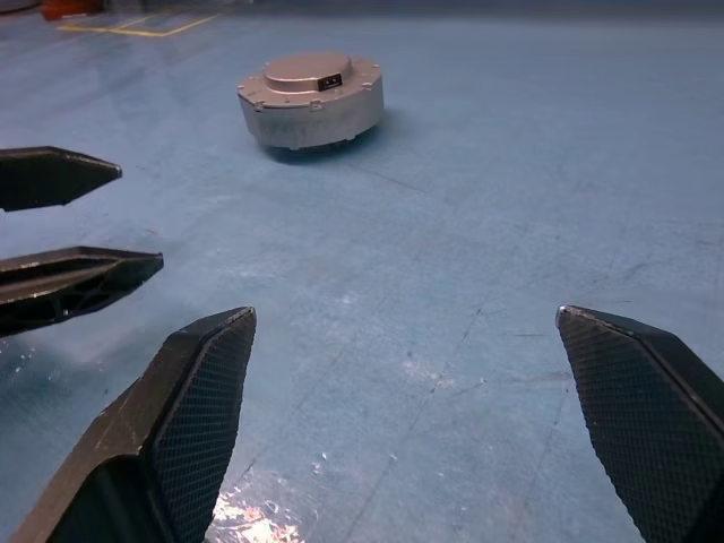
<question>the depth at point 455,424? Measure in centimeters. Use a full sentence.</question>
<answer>Along the camera's viewing axis, point 455,424 is 14.2 cm out.</answer>
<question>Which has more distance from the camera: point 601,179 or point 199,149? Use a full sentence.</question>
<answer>Comparing how far point 199,149 and point 601,179 are from the camera, the farther is point 199,149.</answer>
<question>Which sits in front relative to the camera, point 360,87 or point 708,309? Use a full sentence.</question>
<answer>Of point 360,87 and point 708,309, the one in front from the camera's view is point 708,309.</answer>
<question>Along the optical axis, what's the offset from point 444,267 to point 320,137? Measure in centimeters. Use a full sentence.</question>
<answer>In this image, point 320,137 is behind point 444,267 by roughly 7.9 cm.</answer>
